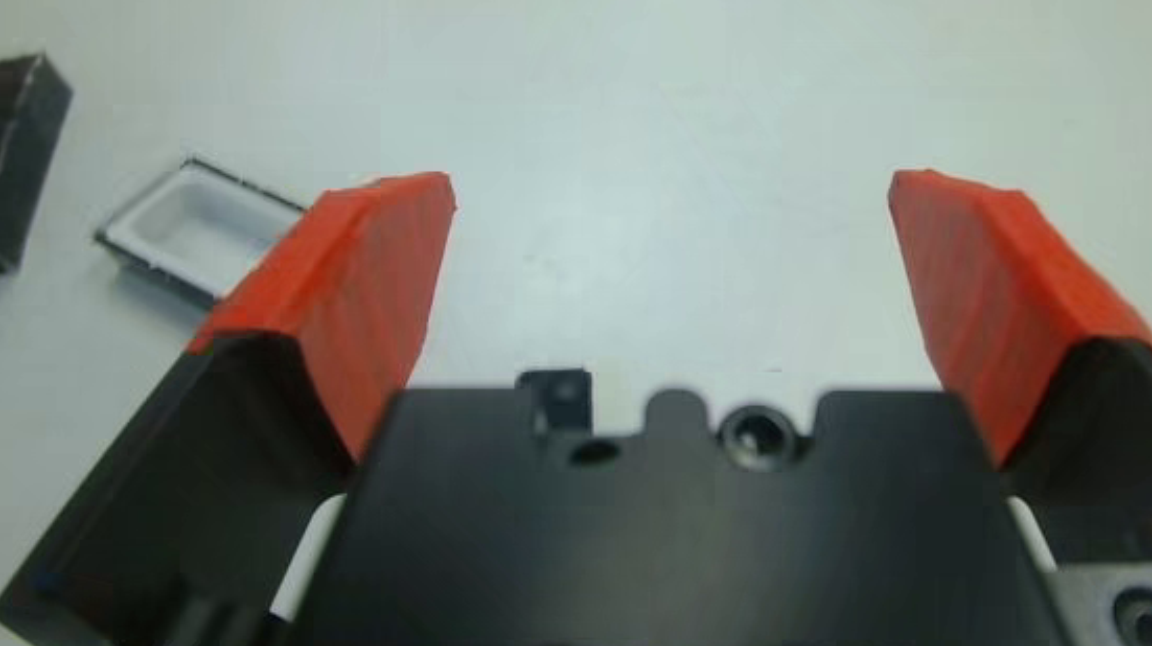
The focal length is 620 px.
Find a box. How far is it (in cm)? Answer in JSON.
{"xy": [195, 228], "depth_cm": 25.9}
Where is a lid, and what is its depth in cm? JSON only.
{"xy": [15, 151], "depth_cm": 25.2}
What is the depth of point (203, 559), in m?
0.06
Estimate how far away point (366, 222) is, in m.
0.09
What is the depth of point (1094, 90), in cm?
39.3
